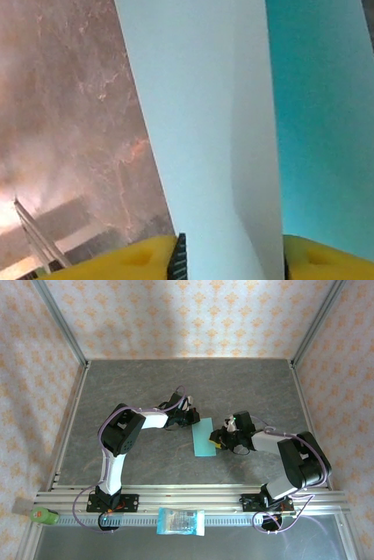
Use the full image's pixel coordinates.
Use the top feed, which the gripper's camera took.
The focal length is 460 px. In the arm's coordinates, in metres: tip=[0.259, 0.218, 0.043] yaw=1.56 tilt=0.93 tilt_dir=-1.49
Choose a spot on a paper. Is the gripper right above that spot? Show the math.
Paper: at (188, 43)
Where the gripper would land: (316, 202)
Offset right in the image ≈ -0.049 m
Offset up in the image ≈ 0.023 m
Image right, in the arm's axes = (cos(yaw), sin(yaw)) = (cos(1.56), sin(1.56)) = (0.011, 1.000)
Image up, in the arm's axes = (-sin(yaw), cos(yaw)) = (-1.000, 0.011)
Move = offset right * image right + offset up * image up = -0.049 * (0.011, 1.000) + 0.023 * (-1.000, 0.011) = (-0.024, -0.049) m
Target = tip + move = (0.259, 0.218) + (-0.024, -0.049) = (0.235, 0.169) m
Length of the move = sqrt((-0.024)^2 + (-0.049)^2) = 0.055 m
Lined up (within 0.02 m)? 0.055 >= 0.02, so no
